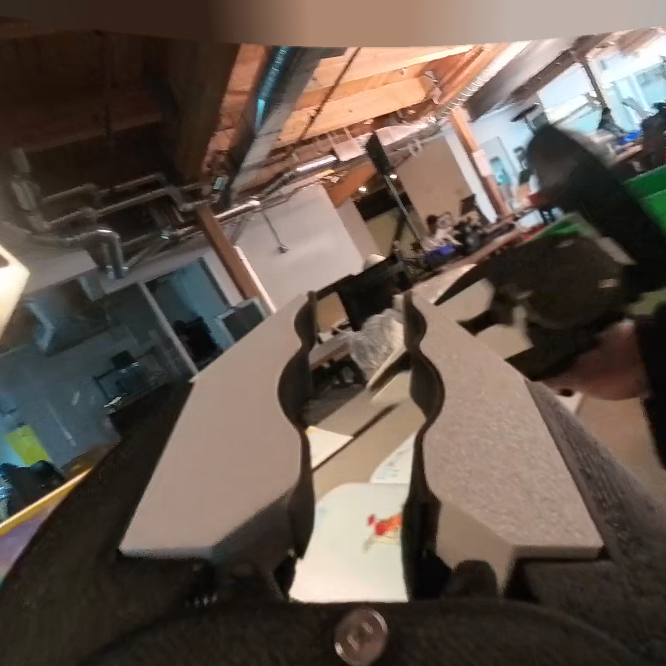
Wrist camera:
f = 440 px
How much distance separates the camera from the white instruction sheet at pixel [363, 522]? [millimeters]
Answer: That's 344 mm.
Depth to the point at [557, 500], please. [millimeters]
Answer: Roughly 67 mm.
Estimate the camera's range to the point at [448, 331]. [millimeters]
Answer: 111 mm, roughly.
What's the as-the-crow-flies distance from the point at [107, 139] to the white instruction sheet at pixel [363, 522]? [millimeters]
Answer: Roughly 4552 mm in a straight line.
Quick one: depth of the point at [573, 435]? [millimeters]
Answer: Somewhere near 78 mm.
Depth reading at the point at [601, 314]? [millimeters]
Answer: The camera is 212 mm from the point at [601, 314].
